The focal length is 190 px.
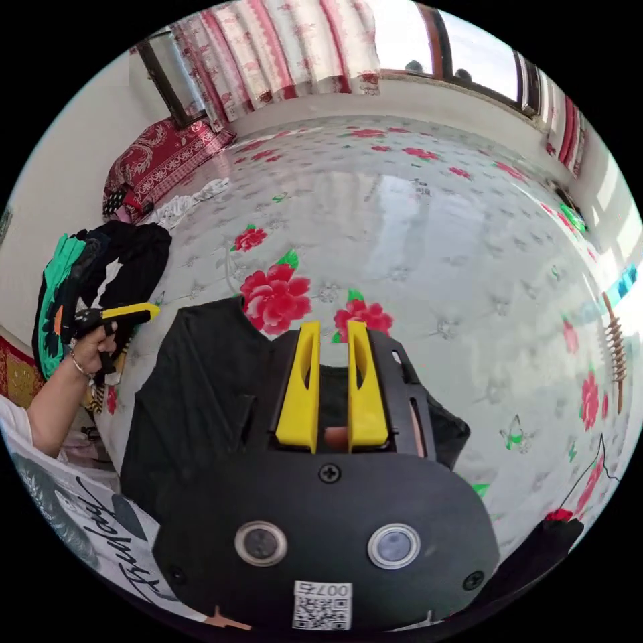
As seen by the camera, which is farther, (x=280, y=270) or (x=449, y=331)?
(x=280, y=270)

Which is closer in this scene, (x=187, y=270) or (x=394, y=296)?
(x=394, y=296)

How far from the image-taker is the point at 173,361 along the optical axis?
0.277m

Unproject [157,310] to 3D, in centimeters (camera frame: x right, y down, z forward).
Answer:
(-40.5, -4.7, 35.5)

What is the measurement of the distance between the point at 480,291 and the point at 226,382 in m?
0.445

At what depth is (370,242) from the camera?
12.78 inches

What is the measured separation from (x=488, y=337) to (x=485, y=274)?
0.129m

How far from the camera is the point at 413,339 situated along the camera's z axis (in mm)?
245

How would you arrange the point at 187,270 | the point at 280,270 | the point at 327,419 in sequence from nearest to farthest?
the point at 327,419, the point at 280,270, the point at 187,270

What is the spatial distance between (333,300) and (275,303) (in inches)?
3.78

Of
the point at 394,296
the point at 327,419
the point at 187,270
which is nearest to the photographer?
the point at 327,419

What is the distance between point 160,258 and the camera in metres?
0.430

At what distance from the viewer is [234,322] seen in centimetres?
29.4

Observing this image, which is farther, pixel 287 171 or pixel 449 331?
pixel 287 171

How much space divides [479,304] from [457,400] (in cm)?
16.3

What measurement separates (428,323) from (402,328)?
4.1cm

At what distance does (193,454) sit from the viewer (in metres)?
0.212

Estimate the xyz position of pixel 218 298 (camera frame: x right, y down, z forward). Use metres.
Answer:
(-0.202, -0.062, 0.334)

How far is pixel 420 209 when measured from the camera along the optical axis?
345 millimetres

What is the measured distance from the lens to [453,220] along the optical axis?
320mm

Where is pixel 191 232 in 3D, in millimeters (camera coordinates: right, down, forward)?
(-426, -316, 478)

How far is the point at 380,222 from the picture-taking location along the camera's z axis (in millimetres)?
342

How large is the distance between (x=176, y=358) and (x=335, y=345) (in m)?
0.286
